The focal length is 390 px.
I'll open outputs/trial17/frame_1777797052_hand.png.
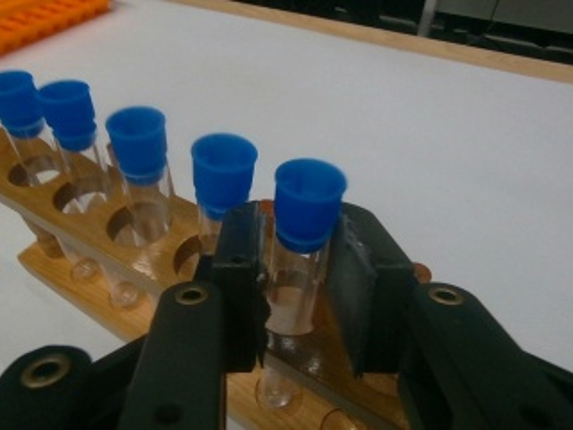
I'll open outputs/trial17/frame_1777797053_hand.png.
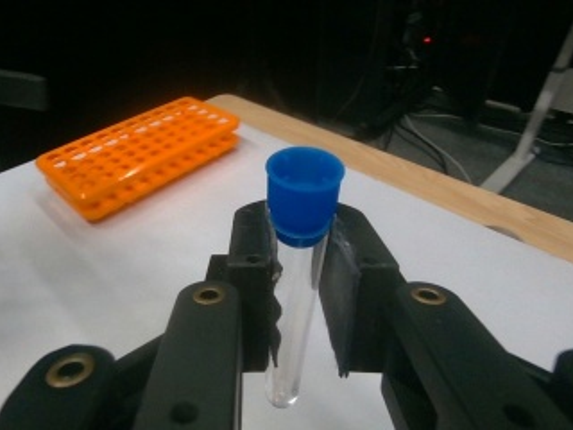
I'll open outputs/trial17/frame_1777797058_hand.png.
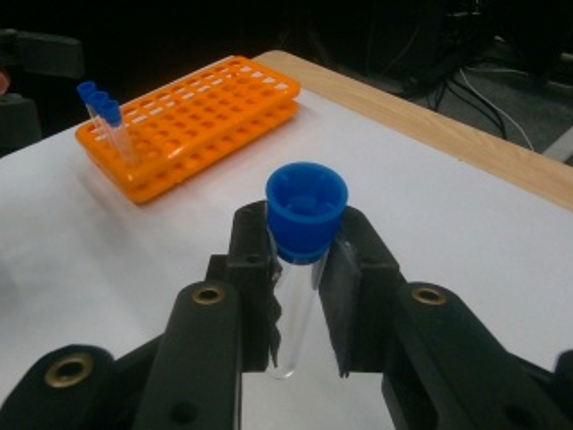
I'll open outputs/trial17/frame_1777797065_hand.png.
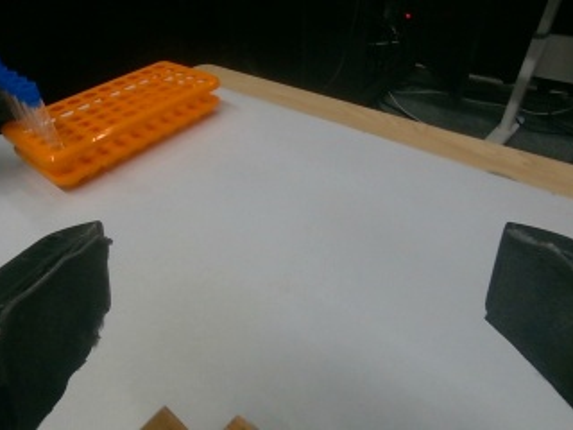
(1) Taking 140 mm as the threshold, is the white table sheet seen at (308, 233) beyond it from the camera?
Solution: yes
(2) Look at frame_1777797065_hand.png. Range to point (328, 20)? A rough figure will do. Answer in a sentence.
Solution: It's 1469 mm away.
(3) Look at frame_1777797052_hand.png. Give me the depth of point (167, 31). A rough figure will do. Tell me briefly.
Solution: About 472 mm from the camera.
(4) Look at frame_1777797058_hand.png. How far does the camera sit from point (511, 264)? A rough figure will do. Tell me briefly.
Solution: About 340 mm from the camera.
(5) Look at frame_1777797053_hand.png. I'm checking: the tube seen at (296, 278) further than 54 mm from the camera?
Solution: yes
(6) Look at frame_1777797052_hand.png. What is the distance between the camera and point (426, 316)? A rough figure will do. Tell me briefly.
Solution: Estimated at 66 mm.
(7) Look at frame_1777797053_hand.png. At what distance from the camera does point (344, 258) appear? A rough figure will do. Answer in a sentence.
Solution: I'd estimate 82 mm.
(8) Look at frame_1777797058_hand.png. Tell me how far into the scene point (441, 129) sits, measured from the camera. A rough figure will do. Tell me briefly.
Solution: Approximately 504 mm.
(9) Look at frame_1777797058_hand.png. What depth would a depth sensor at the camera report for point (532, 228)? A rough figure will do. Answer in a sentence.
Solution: That's 366 mm.
